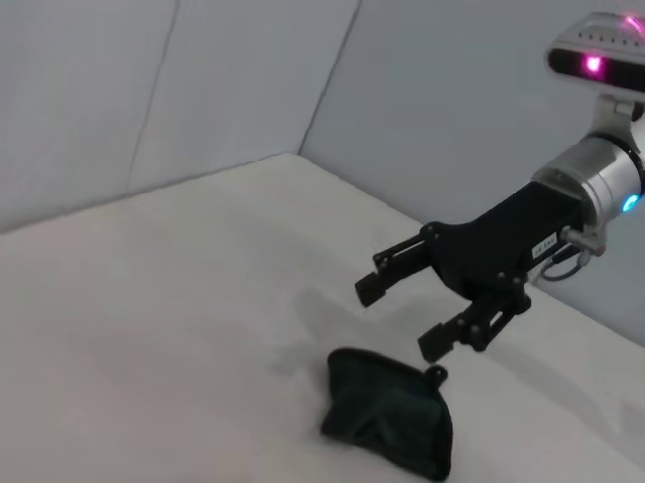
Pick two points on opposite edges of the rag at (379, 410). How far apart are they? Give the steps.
Real size ~ 9.4 cm
Opposite edges: (330, 400), (452, 426)
Size in the image = sqrt((452 - 330)**2 + (426 - 400)**2) = 125 px
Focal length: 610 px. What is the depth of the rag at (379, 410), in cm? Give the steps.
Depth = focal length * real size / size in the image = 610 * 9.4 / 125 = 45.9 cm
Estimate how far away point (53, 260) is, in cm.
47.6
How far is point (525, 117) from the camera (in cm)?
76.7
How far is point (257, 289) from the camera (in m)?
0.558
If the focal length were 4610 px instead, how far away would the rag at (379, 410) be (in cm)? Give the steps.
Depth = focal length * real size / size in the image = 4610 * 9.4 / 125 = 346.7 cm
